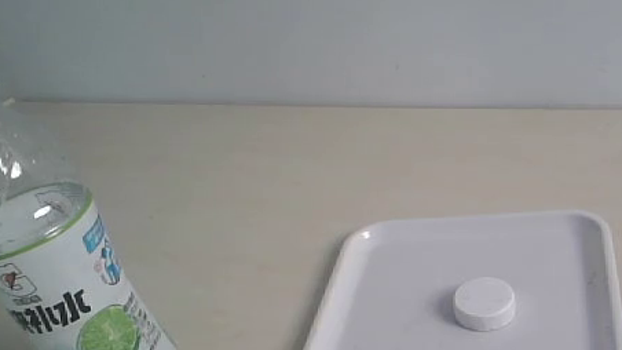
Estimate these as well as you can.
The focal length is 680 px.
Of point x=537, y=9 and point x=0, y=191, point x=537, y=9 is lower.
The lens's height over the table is 0.308m.
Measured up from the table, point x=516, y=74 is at 0.035m.
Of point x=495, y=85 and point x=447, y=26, point x=447, y=26 is higher.
